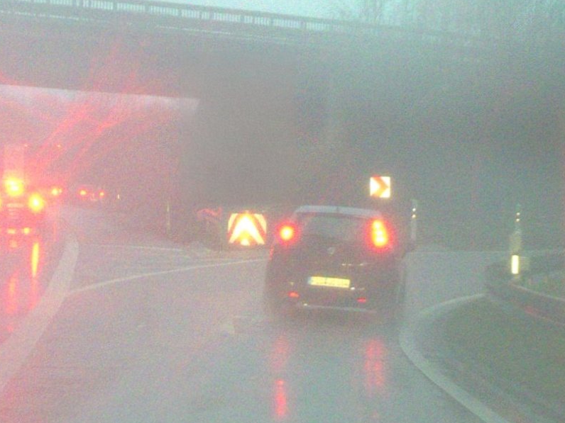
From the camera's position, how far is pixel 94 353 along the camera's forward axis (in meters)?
51.5

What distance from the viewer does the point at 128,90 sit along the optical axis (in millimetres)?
75036

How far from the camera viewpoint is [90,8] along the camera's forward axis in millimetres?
74862

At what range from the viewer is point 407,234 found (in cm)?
5954

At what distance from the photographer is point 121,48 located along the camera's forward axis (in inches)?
2955

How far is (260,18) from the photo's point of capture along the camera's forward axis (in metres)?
75.1

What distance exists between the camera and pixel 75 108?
7493 centimetres

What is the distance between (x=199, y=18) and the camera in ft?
246
